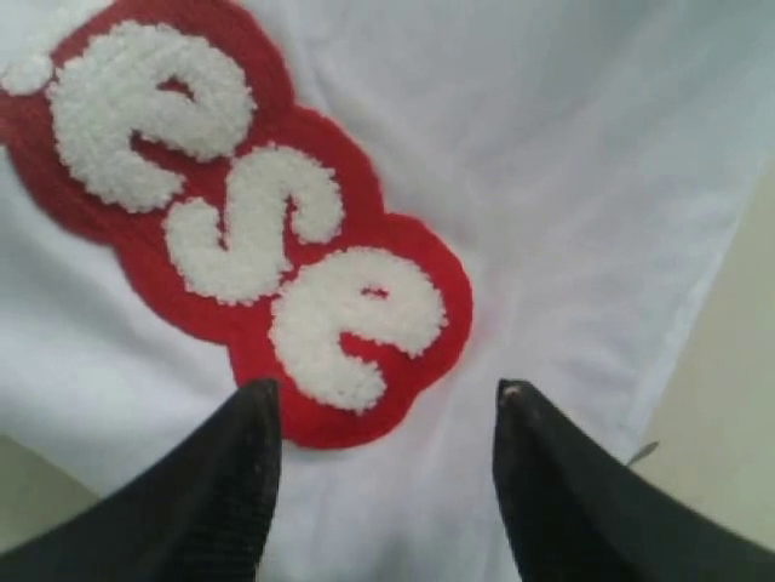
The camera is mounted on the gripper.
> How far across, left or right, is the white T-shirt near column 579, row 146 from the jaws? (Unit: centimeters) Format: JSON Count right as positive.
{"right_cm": 5.5}
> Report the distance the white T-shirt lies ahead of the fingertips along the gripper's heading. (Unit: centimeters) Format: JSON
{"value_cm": 7.6}
